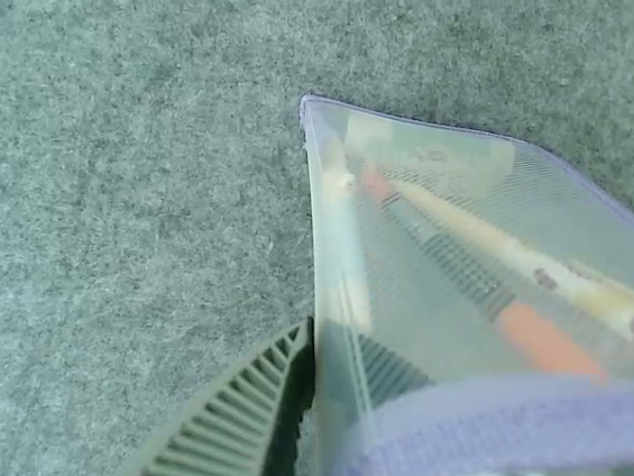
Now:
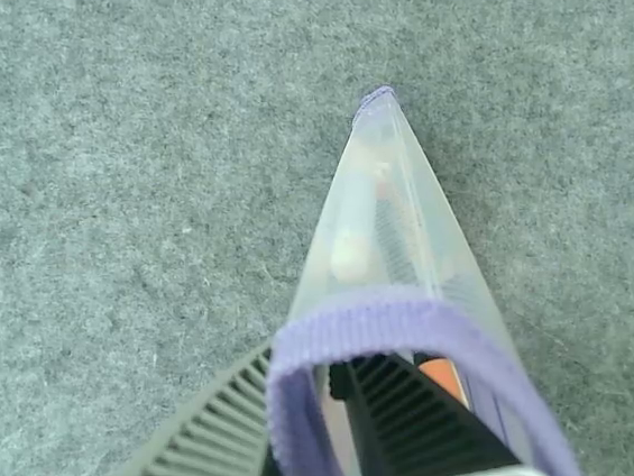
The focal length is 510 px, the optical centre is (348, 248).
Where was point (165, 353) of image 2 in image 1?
[282, 251]
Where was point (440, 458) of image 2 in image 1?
on the gripper
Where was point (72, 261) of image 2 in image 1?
[220, 122]
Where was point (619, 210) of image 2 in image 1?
out of view
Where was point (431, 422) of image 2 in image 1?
on the gripper
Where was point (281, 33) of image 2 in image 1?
out of view
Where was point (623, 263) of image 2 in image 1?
out of view
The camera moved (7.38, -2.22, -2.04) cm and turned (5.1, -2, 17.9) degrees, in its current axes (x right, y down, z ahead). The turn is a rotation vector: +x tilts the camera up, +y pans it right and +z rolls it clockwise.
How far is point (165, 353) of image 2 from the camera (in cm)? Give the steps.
Match in image 1: (282, 251)
Lens distortion: small
With the camera's turn undone = (282, 251) rotated by (-5.1, 2, -17.9) degrees = (311, 313)
Parallax in x = 311 - 165 = 146 px
Pixels from centre = 311 - 348 = -37 px
Depth = (focal length * move right - pixels from centre * move ahead) / parallax = (510 * 7.38 - (-37) * (-2.04)) / 146 = (3763.8 - 75.48) / 146 = 3688.32 / 146 = 25.3 cm
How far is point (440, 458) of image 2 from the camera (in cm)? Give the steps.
Match in image 1: it moves with the camera, so can't triangulate
Estimated depth ~ 8.4 cm
